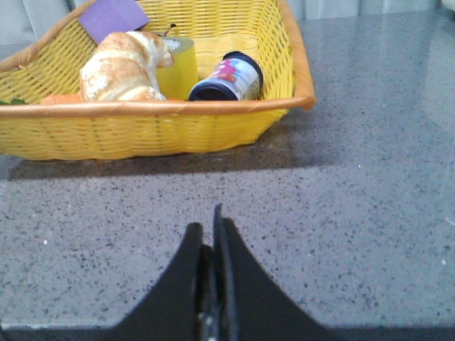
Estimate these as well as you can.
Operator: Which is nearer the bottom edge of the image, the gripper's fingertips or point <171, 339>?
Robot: Point <171, 339> is closer to the bottom edge than the gripper's fingertips.
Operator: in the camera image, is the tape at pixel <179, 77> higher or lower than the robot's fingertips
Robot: In the camera image, the tape at pixel <179, 77> appears higher than the robot's fingertips.
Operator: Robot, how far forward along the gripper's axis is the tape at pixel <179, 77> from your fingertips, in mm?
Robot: Roughly 285 mm.
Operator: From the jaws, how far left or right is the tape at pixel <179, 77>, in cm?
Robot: For the tape at pixel <179, 77>: 3.0 cm left.
